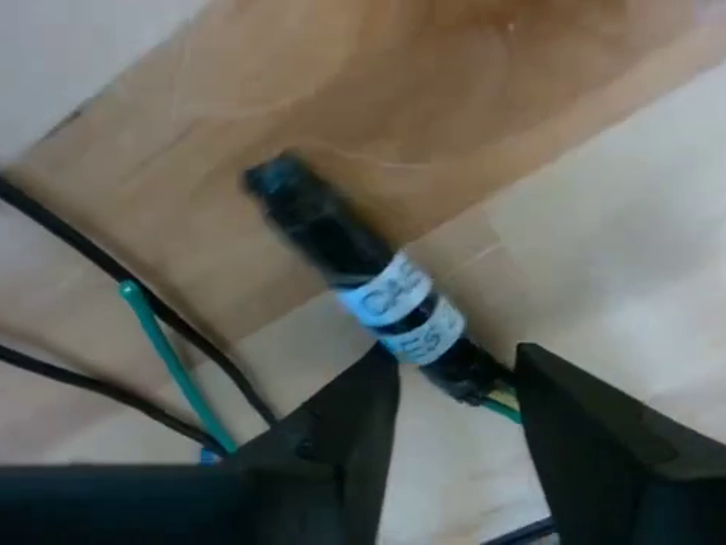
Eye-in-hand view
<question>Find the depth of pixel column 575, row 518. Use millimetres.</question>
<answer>73</answer>
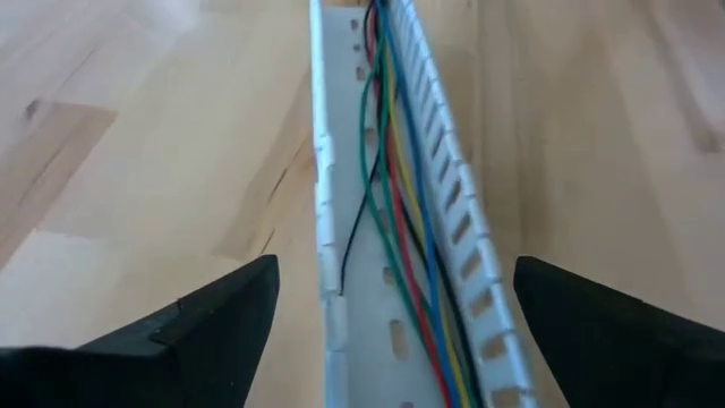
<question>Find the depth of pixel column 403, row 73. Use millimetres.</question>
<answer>204</answer>
